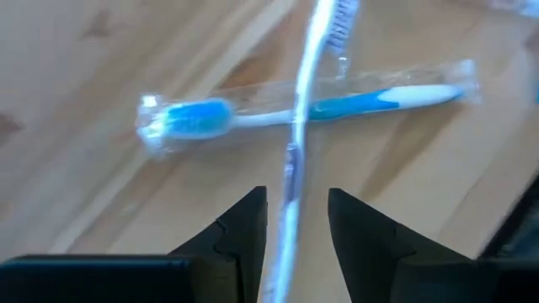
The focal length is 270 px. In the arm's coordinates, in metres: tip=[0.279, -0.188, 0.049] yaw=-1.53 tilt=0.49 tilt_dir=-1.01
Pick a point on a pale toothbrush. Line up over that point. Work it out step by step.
Pale toothbrush: pixel (294, 144)
Spot straight below the gripper: (260, 183)
Offset right in the image ≈ 0.018 m
Offset up in the image ≈ 0.020 m
Image right, in the arm's axes = (cos(yaw), sin(yaw)) = (cos(-1.53), sin(-1.53)) = (0.041, -0.999)
Image up, in the arm's axes = (-sin(yaw), cos(yaw)) = (0.999, 0.041)
Move = offset right × image right + offset up × image up = 0.018 × (0.041, -0.999) + 0.020 × (0.999, 0.041) = (0.021, -0.017) m
Target = tip + move = (0.279, -0.188) + (0.021, -0.017) = (0.300, -0.205) m
Length of the move = √(0.021² + (-0.017)²) = 0.027 m
Already lined up (within 0.02 m)? 0.027 ≥ 0.02, so no
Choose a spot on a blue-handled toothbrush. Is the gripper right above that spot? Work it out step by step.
Blue-handled toothbrush: pixel (338, 107)
Spot straight below the gripper: (260, 183)
Offset right in the image ≈ 0.041 m
Offset up in the image ≈ 0.039 m
Image right, in the arm's axes = (cos(yaw), sin(yaw)) = (cos(-1.53), sin(-1.53)) = (0.041, -0.999)
Image up, in the arm's axes = (-sin(yaw), cos(yaw)) = (0.999, 0.041)
Move = offset right × image right + offset up × image up = 0.041 × (0.041, -0.999) + 0.039 × (0.999, 0.041) = (0.041, -0.039) m
Target = tip + move = (0.279, -0.188) + (0.041, -0.039) = (0.320, -0.227) m
Length of the move = √(0.041² + (-0.039)²) = 0.057 m
Lined up (within 0.02 m)? 0.057 ≥ 0.02, so no
